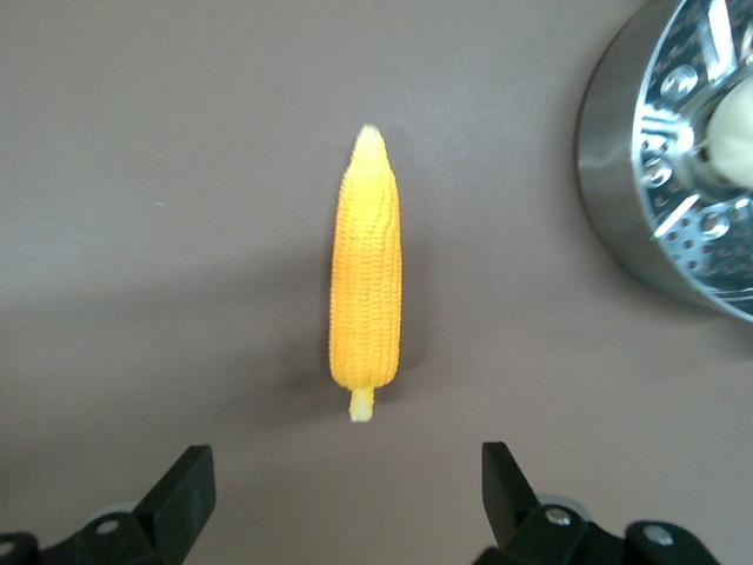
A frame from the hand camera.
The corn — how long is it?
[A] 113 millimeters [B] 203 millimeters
B
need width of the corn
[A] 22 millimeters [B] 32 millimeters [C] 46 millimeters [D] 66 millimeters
C
